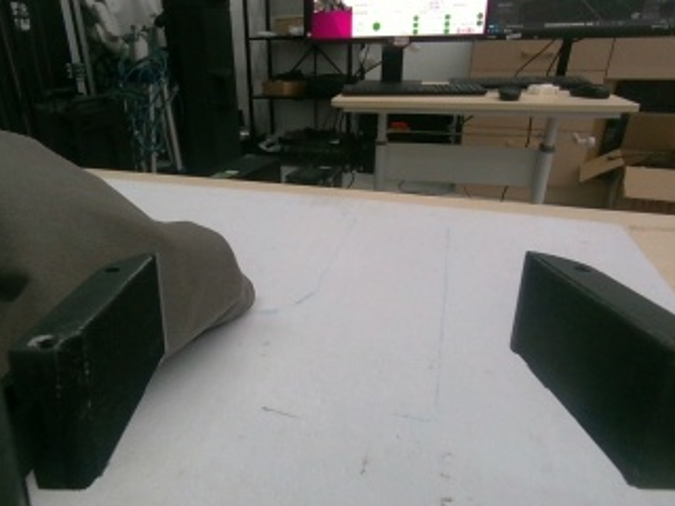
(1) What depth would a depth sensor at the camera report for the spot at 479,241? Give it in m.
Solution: Around 0.34 meters.
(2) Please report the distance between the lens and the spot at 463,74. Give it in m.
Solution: Around 2.67 meters.
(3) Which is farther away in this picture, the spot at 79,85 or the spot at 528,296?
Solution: The spot at 79,85.
